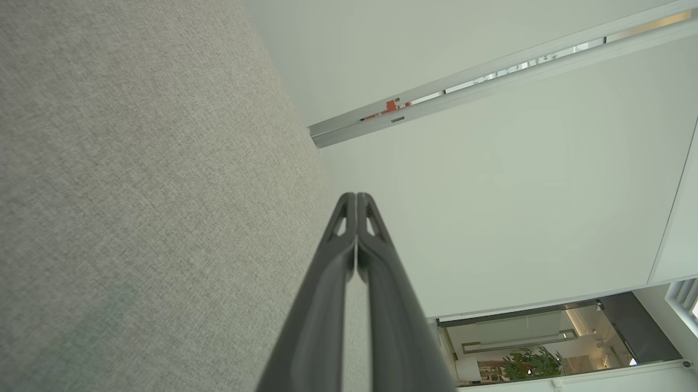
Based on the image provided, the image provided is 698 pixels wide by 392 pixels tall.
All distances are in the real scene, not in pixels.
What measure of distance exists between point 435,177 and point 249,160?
26.18 inches

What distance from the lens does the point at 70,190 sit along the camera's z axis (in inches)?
4.83

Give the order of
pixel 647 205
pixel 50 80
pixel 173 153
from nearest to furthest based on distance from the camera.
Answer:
pixel 50 80 < pixel 173 153 < pixel 647 205

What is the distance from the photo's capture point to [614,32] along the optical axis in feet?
1.82

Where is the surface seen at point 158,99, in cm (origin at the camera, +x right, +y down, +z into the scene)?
(-12.9, -6.5, 17.6)

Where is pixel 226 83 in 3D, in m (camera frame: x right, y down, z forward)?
(-0.116, -0.107, 0.247)

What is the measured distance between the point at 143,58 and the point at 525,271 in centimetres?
122.8

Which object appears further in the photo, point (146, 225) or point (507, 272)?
point (507, 272)

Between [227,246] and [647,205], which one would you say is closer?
[227,246]

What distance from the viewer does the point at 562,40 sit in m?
0.57

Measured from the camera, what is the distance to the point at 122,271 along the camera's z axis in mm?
137

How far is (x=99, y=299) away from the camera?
0.13m

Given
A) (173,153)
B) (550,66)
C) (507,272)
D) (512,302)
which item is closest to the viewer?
(173,153)

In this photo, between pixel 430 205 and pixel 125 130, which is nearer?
pixel 125 130

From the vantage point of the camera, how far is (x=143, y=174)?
15.7 cm

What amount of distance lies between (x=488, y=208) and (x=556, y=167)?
0.719 ft

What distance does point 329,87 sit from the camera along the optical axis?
68.8 cm

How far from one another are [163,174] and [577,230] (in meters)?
1.14

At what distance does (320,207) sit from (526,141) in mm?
650

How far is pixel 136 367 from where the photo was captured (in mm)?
134

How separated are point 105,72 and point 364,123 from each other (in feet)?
2.08

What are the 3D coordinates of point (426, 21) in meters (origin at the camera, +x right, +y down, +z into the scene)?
(0.174, -0.392, 0.583)

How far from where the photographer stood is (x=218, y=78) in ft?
0.78
